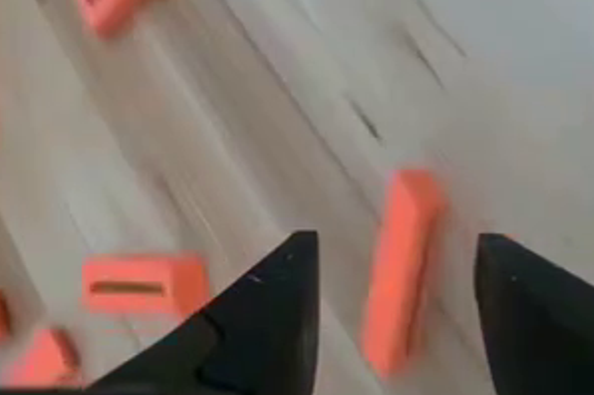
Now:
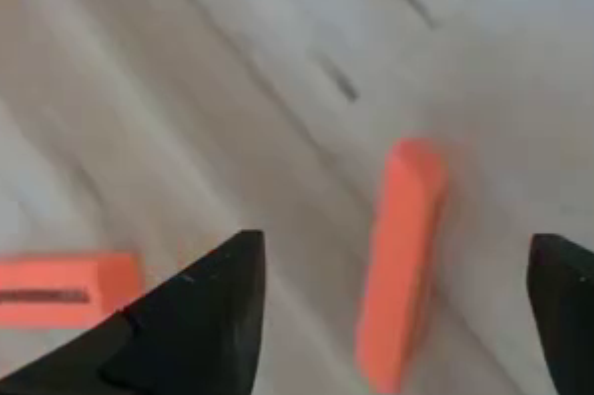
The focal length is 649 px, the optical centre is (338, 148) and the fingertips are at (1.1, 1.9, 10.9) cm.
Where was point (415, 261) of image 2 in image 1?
[411, 267]
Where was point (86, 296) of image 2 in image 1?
[162, 289]
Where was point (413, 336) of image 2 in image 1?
[411, 332]
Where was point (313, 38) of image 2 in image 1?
[348, 87]
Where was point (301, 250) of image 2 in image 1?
[330, 257]
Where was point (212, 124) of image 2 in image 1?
[267, 152]
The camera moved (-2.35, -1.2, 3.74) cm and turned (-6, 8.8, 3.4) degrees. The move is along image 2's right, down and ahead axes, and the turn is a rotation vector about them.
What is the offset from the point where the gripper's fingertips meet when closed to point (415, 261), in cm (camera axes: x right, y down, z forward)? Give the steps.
Match in image 1: (411, 267)
Lens distortion: small
Corrected for the turn = (411, 267) rotated by (6, -8.8, -3.4) degrees = (315, 196)
Disparity in x = 315 - 415 = -100 px
Pixels from centre = 315 - 338 = -23 px
Depth = (focal length · move right - pixels from centre · move ahead) / disparity = (649 · (-2.35) - (-23) · 3.74) / (-100) = (-1525.15 - (-86.02)) / (-100) = -1439.13 / (-100) = 14.4 cm
Right of the camera = (x - centre x) · depth / focal length = (415 - 338) · 14.4 / 649 = 1.7 cm
Down from the camera = (y - centre y) · depth / focal length = (261 - 148) · 14.4 / 649 = 2.5 cm
Offset = (right, down, depth) - fingertips = (1.7, 2.5, 14.4) - (1.1, 1.9, 10.9) = (0.6, 0.6, 3.5) cm
Between the fingers? no
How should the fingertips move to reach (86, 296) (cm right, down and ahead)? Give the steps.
Match in image 1: (162, 289)
Lens distortion: small
Corrected for the turn = (162, 289) rotated by (6, -8.8, -3.4) degrees = (61, 238)
Disparity in y = 238 - 296 = -58 px
Pixels from centre = 238 - 148 = 90 px
Depth = (focal length · move down - pixels from centre · move ahead) / disparity = (649 · (-1.2) - 90 · 3.74) / (-58) = (-778.8 - 336.6) / (-58) = -1115.4 / (-58) = 19.2 cm
Right of the camera = (x - centre x) · depth / focal length = (86 - 338) · 19.2 / 649 = -7.5 cm
Down from the camera = (y - centre y) · depth / focal length = (296 - 148) · 19.2 / 649 = 4.4 cm
Offset = (right, down, depth) - fingertips = (-7.5, 4.4, 19.2) - (1.1, 1.9, 10.9) = (-8.6, 2.5, 8.3) cm
Between the fingers? no
